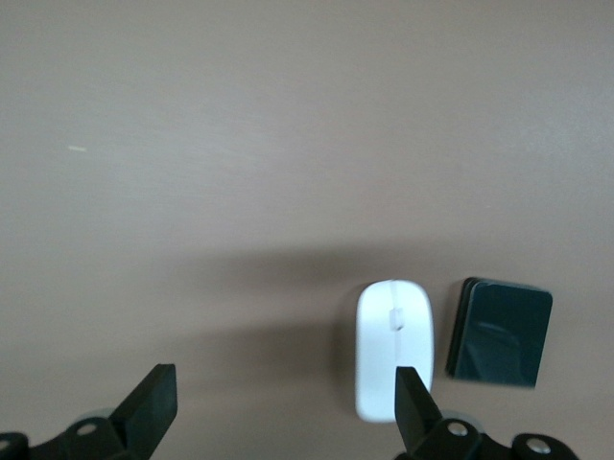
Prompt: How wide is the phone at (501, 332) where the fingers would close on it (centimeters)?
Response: 7.5 cm

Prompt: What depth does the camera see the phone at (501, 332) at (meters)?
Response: 0.296 m

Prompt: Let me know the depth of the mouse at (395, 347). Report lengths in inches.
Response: 11.2 in

